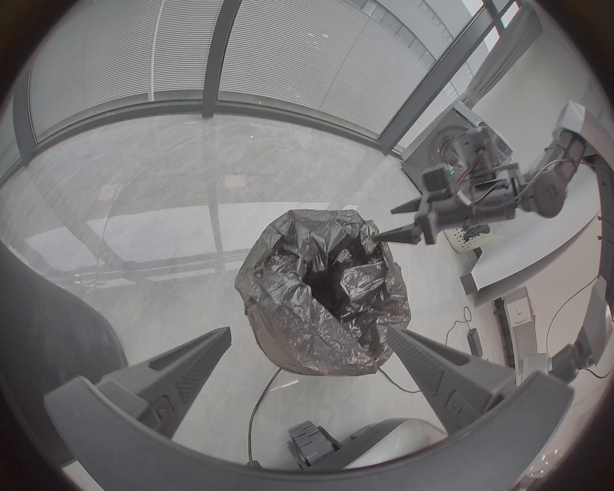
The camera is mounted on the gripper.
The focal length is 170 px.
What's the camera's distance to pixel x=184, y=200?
approximately 42.7 centimeters

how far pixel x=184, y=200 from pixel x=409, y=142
approximately 195.0 centimeters

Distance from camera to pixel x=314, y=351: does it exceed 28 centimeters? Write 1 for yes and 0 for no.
0

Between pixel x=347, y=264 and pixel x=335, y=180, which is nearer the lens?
pixel x=347, y=264

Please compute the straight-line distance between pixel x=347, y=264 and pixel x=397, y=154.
approximately 181.1 centimeters

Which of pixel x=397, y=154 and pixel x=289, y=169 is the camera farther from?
pixel x=397, y=154

